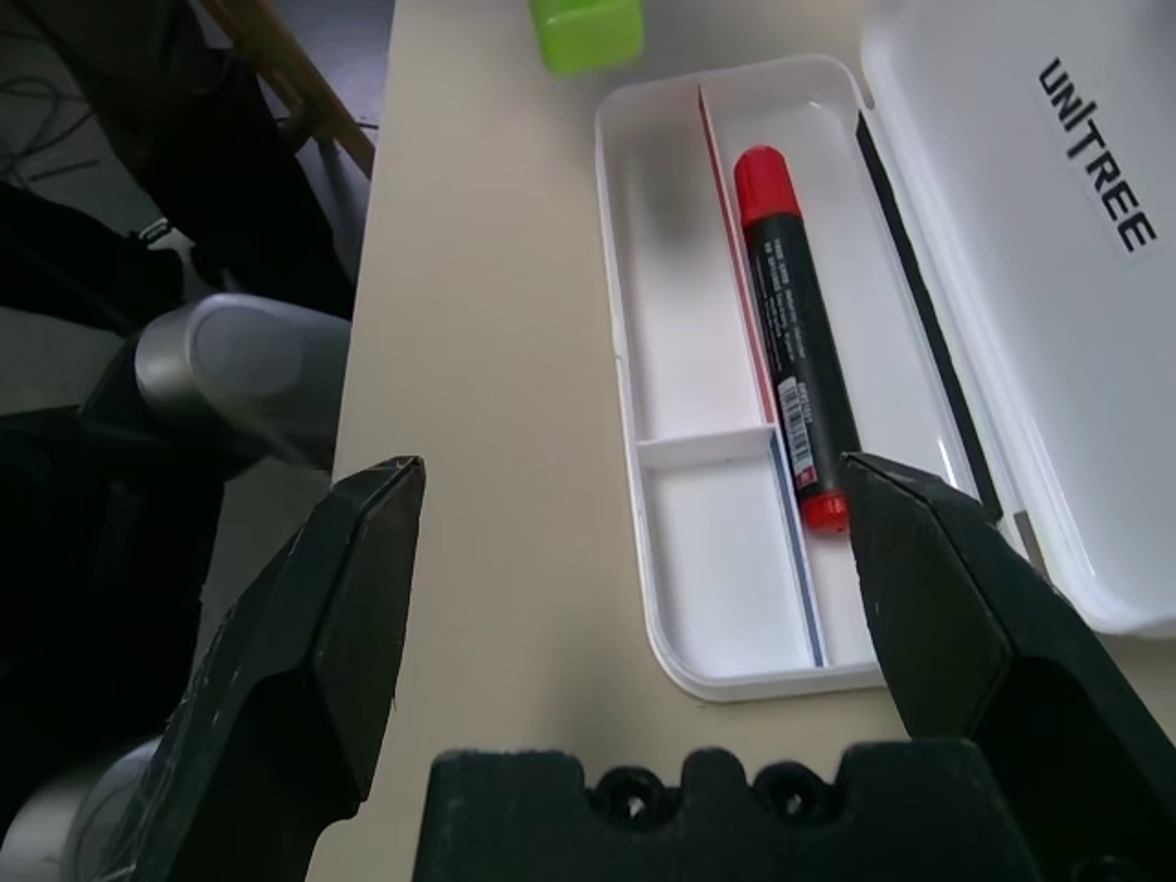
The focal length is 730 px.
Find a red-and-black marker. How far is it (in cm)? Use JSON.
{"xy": [818, 427], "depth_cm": 17.8}
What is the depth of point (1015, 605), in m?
0.08
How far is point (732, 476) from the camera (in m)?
0.19
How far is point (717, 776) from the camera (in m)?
0.06
